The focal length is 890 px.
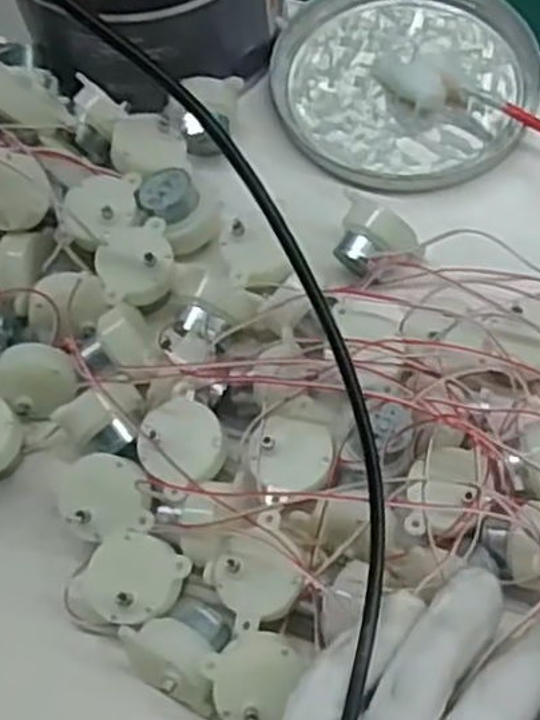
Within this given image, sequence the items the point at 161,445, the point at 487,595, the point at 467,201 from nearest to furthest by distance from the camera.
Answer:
1. the point at 487,595
2. the point at 161,445
3. the point at 467,201

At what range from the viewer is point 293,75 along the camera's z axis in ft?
1.48

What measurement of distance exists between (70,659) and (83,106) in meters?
0.24

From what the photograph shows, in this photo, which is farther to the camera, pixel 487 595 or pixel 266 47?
pixel 266 47

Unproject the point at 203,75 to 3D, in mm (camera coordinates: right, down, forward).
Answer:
(-30, -131, 424)

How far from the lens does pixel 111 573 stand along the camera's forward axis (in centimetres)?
31.9

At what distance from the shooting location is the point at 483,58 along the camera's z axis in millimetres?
449

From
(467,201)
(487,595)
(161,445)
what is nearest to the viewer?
(487,595)

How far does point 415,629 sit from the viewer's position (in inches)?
11.06

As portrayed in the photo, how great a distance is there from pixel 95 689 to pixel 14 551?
2.56 inches

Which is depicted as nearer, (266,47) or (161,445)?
(161,445)

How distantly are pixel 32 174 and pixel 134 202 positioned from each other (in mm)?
42

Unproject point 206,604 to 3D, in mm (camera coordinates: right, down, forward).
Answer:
(-22, 87, 316)

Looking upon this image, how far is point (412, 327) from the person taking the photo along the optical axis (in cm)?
35.7

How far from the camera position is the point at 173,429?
0.34 meters

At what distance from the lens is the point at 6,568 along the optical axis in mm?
355

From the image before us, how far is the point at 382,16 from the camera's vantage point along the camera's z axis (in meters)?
0.46

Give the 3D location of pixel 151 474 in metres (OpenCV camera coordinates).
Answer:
(-0.043, 0.043, 0.335)

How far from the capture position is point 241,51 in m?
0.43

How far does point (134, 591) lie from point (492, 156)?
0.26 meters

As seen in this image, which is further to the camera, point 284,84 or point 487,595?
point 284,84

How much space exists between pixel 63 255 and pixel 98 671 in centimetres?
16.8
